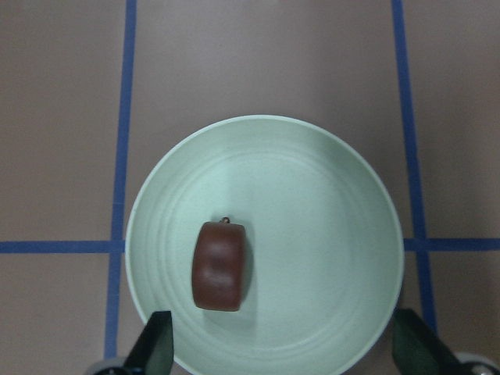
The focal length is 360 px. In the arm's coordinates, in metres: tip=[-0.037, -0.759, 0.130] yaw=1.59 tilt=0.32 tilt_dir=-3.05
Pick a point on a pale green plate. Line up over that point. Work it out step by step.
Pale green plate: at (315, 210)
Spot straight below the gripper: (272, 295)
Error right in the picture: about 0.035 m
Error up in the picture: about 0.066 m
Picture right, in the arm's axes = (cos(yaw), sin(yaw)) = (cos(1.59), sin(1.59)) = (-0.019, 1.000)
Picture up, in the arm's axes = (-sin(yaw), cos(yaw)) = (-1.000, -0.019)
Move = error right * picture right + error up * picture up = 0.035 * (-0.019, 1.000) + 0.066 * (-1.000, -0.019) = (-0.067, 0.034) m
Goal = tip + move = (-0.037, -0.759) + (-0.067, 0.034) = (-0.104, -0.725) m
Length of the move = sqrt((-0.067)^2 + 0.034^2) = 0.075 m
Lined up before moving (within 0.02 m)? 0.075 >= 0.02, so no
